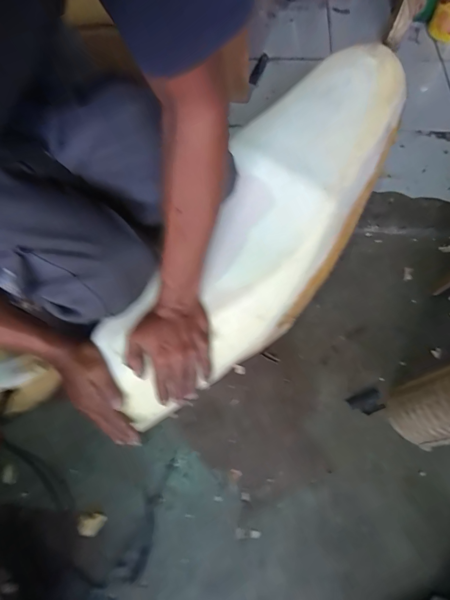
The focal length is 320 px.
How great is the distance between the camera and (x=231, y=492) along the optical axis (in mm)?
457

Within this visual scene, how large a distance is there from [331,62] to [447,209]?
0.384 m

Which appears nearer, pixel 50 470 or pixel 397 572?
pixel 397 572

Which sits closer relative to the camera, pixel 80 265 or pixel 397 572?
pixel 80 265

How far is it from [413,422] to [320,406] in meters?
0.128

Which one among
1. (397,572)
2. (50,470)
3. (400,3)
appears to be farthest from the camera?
(400,3)

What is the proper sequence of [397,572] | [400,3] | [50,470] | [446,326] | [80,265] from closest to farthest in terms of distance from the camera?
[80,265], [397,572], [50,470], [446,326], [400,3]

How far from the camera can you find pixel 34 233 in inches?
14.15

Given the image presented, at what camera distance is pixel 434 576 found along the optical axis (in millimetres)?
398

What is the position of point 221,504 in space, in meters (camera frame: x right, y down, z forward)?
(-0.004, 0.289, 0.450)

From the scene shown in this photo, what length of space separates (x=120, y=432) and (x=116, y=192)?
1.146ft

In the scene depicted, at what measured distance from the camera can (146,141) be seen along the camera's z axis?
0.465 meters

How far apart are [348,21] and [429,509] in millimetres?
1467

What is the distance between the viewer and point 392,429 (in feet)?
1.600

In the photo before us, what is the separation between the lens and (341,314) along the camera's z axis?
0.575 metres

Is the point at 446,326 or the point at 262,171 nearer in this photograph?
the point at 262,171

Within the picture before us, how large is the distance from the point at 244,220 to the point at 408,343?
35.3 centimetres

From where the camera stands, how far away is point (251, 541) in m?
0.432

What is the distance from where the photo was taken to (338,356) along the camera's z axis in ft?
1.775

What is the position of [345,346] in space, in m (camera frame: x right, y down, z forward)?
(0.208, 0.081, 0.548)

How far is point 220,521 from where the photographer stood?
1.447 feet

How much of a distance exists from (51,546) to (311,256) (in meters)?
0.541

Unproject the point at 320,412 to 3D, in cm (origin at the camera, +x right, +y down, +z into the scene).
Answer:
(15.1, 17.7, 50.2)
